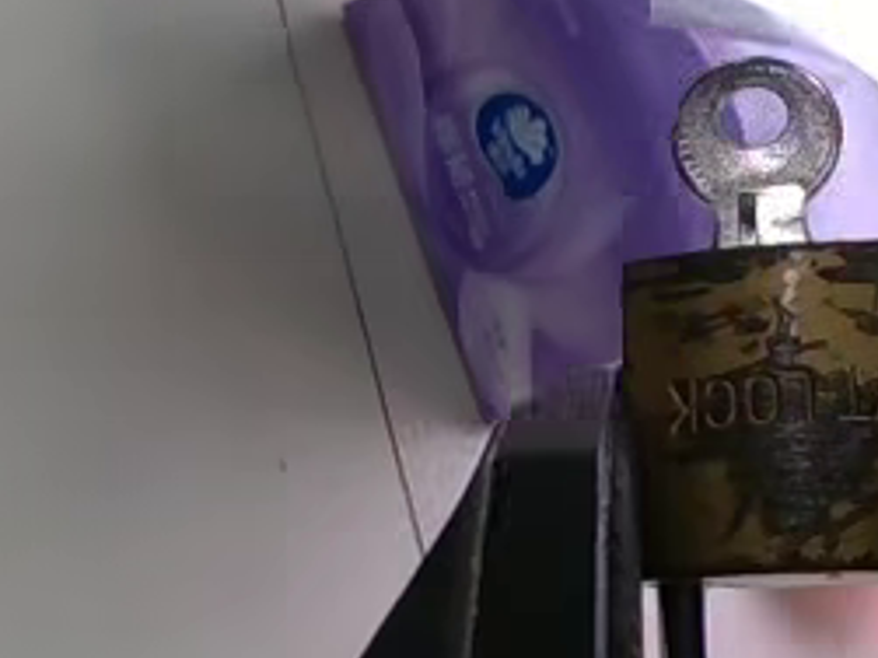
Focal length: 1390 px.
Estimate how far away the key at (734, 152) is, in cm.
11.0
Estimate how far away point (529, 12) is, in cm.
30.0
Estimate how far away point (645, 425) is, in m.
0.100
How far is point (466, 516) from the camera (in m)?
0.079
